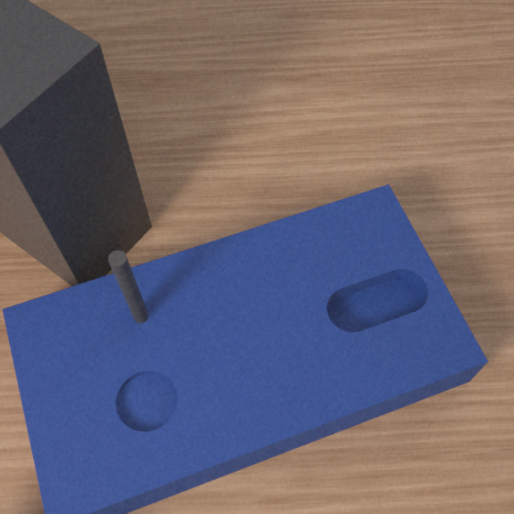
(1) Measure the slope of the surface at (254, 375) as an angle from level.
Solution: 0 deg
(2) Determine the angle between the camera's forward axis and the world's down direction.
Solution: 28 deg
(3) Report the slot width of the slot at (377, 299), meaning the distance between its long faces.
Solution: 21 millimeters
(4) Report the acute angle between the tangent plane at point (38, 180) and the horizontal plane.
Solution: 90 deg
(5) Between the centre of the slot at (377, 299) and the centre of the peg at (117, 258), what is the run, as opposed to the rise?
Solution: 102 millimeters
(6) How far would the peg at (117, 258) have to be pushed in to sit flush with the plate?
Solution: 53 millimeters
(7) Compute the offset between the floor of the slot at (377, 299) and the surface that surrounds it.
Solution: 10 millimeters
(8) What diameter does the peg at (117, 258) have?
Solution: 7 millimeters
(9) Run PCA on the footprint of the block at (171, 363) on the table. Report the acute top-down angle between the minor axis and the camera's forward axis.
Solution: 20 deg
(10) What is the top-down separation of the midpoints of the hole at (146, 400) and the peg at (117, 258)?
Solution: 37 millimeters
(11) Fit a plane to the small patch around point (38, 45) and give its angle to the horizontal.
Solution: 0 deg
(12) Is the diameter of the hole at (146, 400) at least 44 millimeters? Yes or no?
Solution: No
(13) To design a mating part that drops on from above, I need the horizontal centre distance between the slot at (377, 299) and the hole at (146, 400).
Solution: 106 millimeters
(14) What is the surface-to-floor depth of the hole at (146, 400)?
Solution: 4 millimeters
